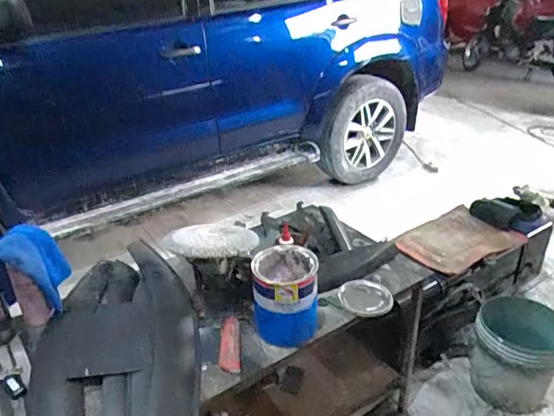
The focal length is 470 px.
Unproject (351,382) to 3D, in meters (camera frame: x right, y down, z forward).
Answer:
(0.295, 0.695, 1.866)

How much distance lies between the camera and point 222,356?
120.8cm

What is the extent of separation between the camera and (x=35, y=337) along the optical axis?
4.376ft

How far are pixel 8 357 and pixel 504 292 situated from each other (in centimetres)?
221.2

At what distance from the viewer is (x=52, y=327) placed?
1.375 meters

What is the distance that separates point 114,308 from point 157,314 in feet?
0.433

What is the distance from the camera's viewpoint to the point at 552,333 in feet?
5.736

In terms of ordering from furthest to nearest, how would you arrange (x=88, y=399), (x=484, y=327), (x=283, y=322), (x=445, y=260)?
(x=445, y=260), (x=484, y=327), (x=283, y=322), (x=88, y=399)

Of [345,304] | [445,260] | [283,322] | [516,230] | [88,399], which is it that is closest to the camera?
[88,399]

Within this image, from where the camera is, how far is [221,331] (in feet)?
4.202

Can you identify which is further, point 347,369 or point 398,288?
point 347,369

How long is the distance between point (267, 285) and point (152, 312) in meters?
0.443

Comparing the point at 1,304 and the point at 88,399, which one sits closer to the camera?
the point at 88,399

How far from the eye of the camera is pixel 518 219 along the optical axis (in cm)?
243.9

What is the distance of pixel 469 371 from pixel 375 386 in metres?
0.473

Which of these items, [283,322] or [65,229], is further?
[65,229]

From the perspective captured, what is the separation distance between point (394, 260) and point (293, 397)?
71.2cm

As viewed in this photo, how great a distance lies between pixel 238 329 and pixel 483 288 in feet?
4.577

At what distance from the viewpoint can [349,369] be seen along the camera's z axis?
6.152ft

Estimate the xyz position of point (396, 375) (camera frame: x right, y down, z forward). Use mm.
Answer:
(469, 655, 1838)

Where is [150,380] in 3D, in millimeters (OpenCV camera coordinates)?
(-306, 419, 1131)

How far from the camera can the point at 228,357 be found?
46.87 inches

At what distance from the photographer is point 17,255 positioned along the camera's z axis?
4.134 feet
